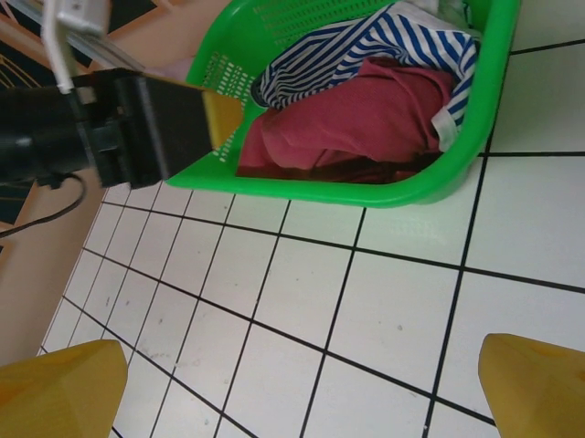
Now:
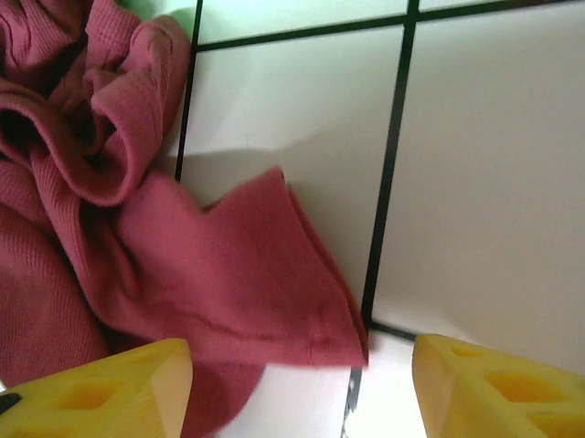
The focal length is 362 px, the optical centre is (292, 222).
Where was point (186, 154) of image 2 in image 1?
[344, 299]
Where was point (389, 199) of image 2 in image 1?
[448, 342]
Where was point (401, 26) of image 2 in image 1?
[457, 270]
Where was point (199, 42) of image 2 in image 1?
[357, 246]
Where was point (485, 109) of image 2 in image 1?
[490, 313]
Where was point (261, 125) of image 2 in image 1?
[388, 295]
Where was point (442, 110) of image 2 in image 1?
[472, 309]
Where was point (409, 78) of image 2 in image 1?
[459, 292]
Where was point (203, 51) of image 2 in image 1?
[359, 251]
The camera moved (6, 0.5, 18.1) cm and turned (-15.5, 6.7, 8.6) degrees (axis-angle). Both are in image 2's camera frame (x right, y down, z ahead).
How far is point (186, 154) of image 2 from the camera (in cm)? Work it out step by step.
Same point in image 1: (344, 299)
Lens distortion: small
Corrected for the turn = (344, 299) rotated by (15.5, -6.7, -8.6) degrees = (304, 195)
Parallax in x = 304 - 186 = 118 px
Pixels from centre = 304 - 292 = 12 px
Depth = (focal length · move right - pixels from centre · move ahead) / parallax = (362 · 6 - 12 · 18.1) / 118 = (2172 - 217.2) / 118 = 1954.8 / 118 = 16.6 cm
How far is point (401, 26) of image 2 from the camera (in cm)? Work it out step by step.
Same point in image 1: (457, 270)
Lens distortion: small
Corrected for the turn = (457, 270) rotated by (15.5, -6.7, -8.6) degrees = (407, 150)
Parallax in y = 150 - 26 = 124 px
Pixels from centre = 150 - 222 = -72 px
Depth = (focal length · move down - pixels from centre · move ahead) / parallax = (362 · 0.5 - (-72) · 18.1) / 124 = (181 - (-1303.2)) / 124 = 1484.2 / 124 = 12.0 cm
